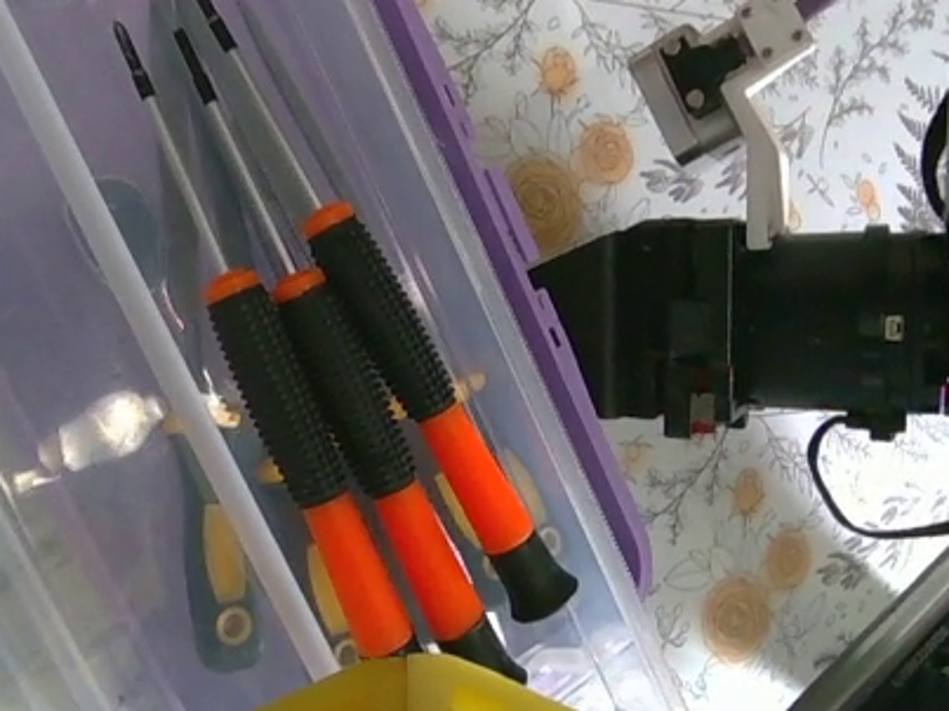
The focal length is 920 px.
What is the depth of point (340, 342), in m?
0.17
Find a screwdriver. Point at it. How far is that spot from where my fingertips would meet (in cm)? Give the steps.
Where the fingertips would meet: at (414, 704), depth ≈ 9.4 cm
Screwdriver: at (243, 314), depth ≈ 16.9 cm
Forward = object depth - fingertip depth = 16.9 - 9.4 = 7.5 cm
Right of the fingertips ≈ -3.0 cm
Down from the fingertips ≈ -4.4 cm
Distance = √(forward² + right² + down²) = √(7.5² + (-3.0)² + (-4.4)²) = 9.2 cm
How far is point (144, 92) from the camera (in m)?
0.22
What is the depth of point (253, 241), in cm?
20.8
